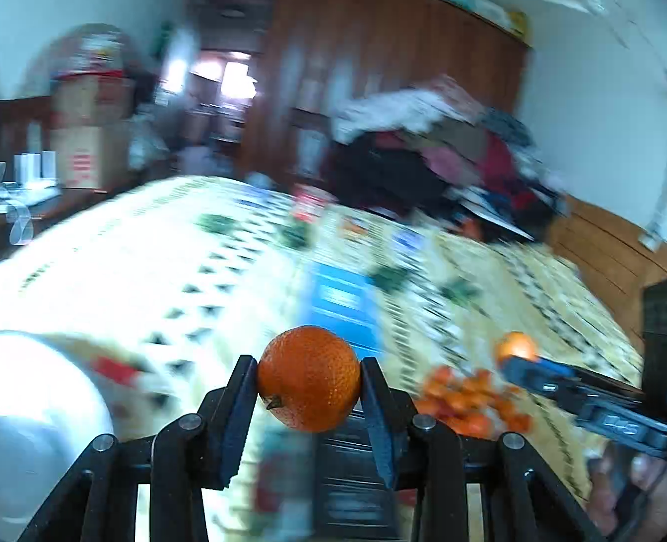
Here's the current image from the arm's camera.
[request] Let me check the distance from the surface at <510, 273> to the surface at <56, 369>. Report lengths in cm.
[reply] 137.7 cm
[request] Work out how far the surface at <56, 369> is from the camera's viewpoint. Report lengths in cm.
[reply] 20.5 cm
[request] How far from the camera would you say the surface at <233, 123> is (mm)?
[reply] 2286 mm
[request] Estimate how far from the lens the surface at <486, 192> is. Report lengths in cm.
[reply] 153.3 cm
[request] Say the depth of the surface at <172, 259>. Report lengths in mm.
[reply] 589 mm
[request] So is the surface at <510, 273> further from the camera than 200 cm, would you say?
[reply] nope
